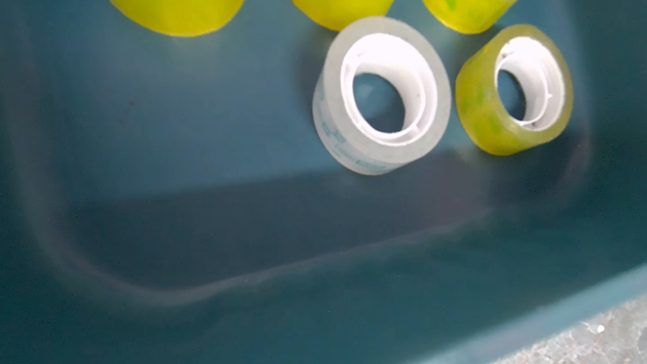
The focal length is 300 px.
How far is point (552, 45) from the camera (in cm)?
12.7
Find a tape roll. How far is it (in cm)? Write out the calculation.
Location: (380, 46)
Endpoints: (319, 77), (448, 120)
Size in pixels = √((448 − 319)² + (120 − 77)²) = 136 px
True size ≈ 4.8 cm
Depth = focal length × true size / size in pixels = 300 × 4.8 / 136 = 10.6 cm
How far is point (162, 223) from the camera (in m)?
0.095
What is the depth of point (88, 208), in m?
0.090
